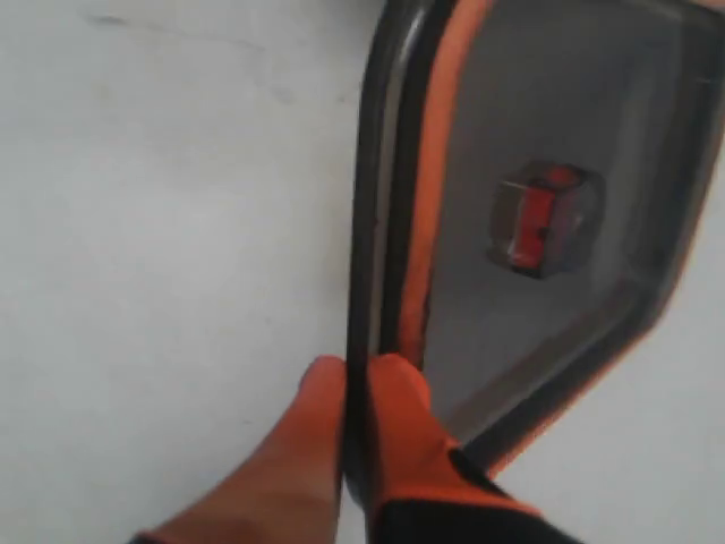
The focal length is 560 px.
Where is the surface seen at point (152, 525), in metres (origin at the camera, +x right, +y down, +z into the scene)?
(-0.092, 0.122, 0.249)

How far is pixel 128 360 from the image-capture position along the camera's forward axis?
214 millimetres

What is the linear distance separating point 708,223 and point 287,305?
21.4 cm

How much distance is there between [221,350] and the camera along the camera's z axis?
0.734ft

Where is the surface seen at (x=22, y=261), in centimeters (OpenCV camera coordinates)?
(-11.3, 0.4, 18.8)

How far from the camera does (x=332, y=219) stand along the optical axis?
21.6cm

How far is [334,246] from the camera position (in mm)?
221

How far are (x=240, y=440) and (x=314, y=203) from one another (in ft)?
0.366

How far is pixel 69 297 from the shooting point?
0.647 ft

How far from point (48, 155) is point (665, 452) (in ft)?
1.205

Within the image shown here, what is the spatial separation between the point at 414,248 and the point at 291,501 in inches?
2.01

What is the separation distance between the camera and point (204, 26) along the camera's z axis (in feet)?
0.580

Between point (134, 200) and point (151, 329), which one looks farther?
point (151, 329)

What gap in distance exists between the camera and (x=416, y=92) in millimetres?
95

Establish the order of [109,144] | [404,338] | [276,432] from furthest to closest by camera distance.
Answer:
1. [109,144]
2. [404,338]
3. [276,432]

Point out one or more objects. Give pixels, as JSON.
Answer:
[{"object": "lid", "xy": [589, 126]}]

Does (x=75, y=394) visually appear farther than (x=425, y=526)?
Yes

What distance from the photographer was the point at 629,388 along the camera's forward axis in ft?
1.026
